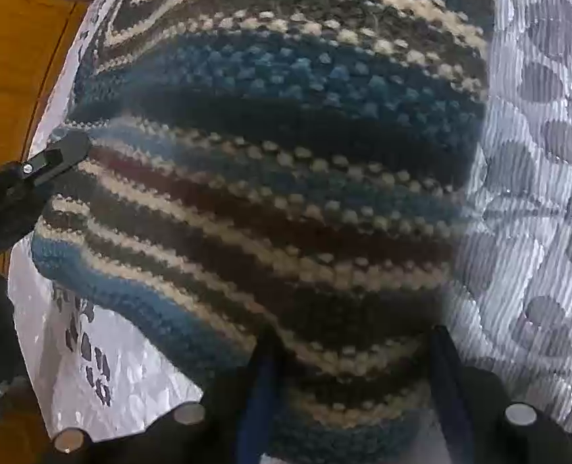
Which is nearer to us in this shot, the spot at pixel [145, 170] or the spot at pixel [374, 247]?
the spot at pixel [374, 247]
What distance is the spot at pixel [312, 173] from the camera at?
9.9 centimetres
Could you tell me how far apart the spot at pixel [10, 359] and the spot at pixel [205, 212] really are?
26.5 centimetres
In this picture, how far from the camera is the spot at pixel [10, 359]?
26.3 centimetres
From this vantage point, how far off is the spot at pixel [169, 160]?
12.9 centimetres
